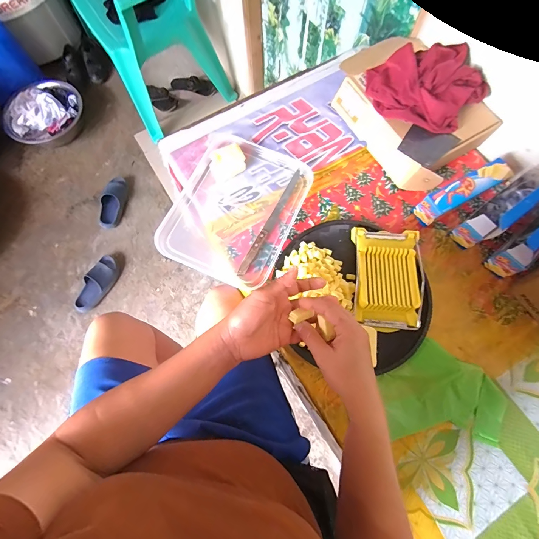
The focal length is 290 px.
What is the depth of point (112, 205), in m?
1.414
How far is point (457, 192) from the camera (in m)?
0.567
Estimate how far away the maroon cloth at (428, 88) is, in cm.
57.5
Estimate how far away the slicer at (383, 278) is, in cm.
55.2
